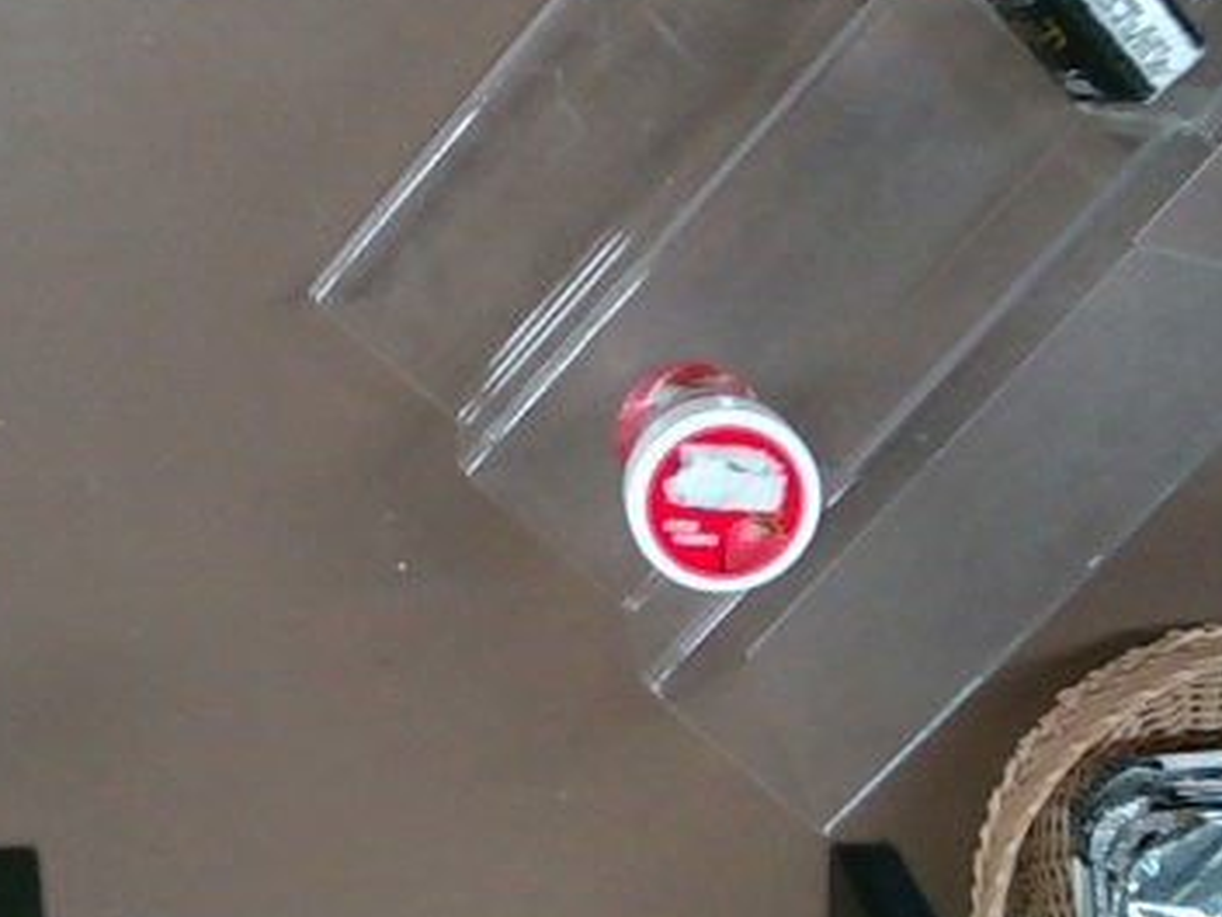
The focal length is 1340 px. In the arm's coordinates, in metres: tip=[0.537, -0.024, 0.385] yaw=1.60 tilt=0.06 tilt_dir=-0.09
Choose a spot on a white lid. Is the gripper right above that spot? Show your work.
White lid: at (723, 481)
Where the gripper would land: (513, 347)
Offset right in the picture ≈ 0.063 m
Offset up in the picture ≈ -0.013 m
Picture right, in the arm's axes = (cos(yaw), sin(yaw)) = (cos(1.60), sin(1.60)) = (-0.029, 1.000)
Picture up, in the arm's axes = (-sin(yaw), cos(yaw)) = (-1.000, -0.029)
Move = offset right × picture right + offset up × picture up = 0.063 × (-0.029, 1.000) + (-0.013) × (-1.000, -0.029) = (0.011, 0.063) m
Target = tip + move = (0.537, -0.024) + (0.011, 0.063) = (0.548, 0.039) m
Length of the move = √(0.011² + 0.063²) = 0.064 m
Lined up (within 0.02 m)? 0.064 ≥ 0.02, so no
